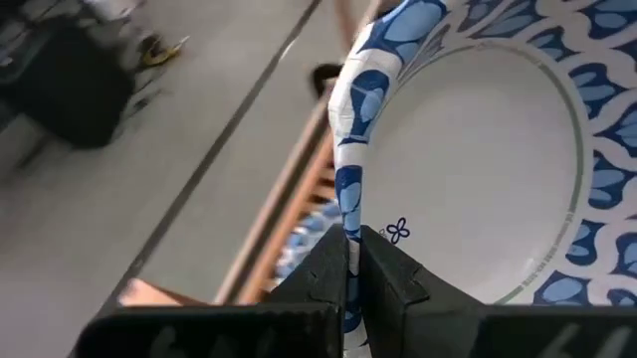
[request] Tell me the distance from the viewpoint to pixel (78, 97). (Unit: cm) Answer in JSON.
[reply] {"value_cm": 194.4}
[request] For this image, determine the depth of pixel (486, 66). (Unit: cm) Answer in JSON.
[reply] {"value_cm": 13.4}
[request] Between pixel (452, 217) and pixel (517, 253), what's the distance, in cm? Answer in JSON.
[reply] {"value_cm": 3.9}
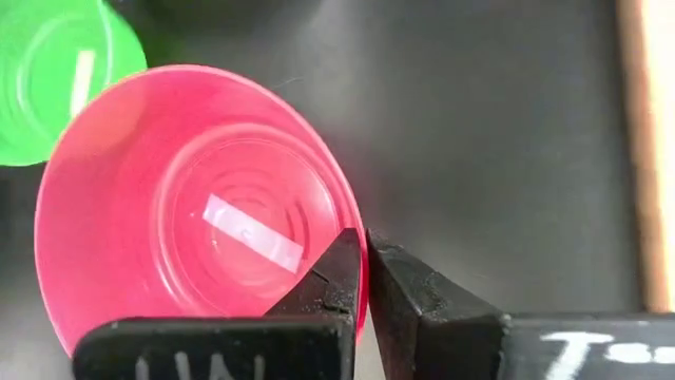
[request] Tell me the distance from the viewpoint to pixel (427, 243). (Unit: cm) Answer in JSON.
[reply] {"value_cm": 20.3}
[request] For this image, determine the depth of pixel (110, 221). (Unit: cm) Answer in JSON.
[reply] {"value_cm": 14.3}
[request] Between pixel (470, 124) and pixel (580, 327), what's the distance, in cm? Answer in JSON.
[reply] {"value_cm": 18.2}
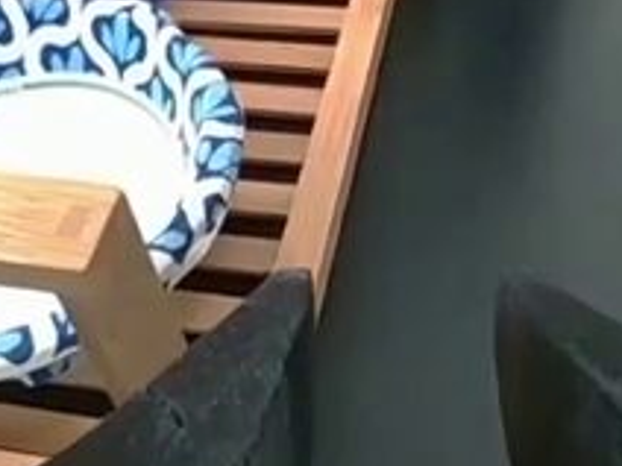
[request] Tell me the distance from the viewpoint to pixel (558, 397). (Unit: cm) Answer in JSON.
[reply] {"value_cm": 8.4}
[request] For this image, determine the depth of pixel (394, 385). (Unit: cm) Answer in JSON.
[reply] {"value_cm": 33.1}
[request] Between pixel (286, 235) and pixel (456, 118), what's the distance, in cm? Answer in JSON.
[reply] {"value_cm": 9.8}
